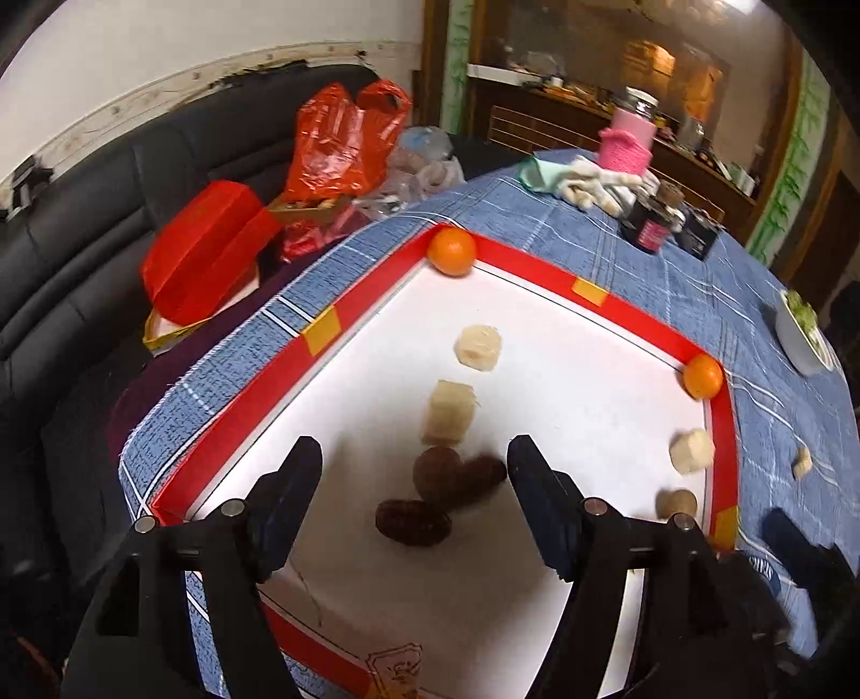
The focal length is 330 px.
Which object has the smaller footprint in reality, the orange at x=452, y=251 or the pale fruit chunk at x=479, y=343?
The pale fruit chunk.

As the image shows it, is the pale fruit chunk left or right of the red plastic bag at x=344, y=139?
Right.

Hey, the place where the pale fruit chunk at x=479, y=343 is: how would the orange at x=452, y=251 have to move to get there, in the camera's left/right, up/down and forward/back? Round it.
Right by 0.01 m / down by 0.06 m / back by 0.04 m.

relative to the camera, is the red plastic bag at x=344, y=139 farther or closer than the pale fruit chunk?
Farther.

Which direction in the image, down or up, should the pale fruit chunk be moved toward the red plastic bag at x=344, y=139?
Up.

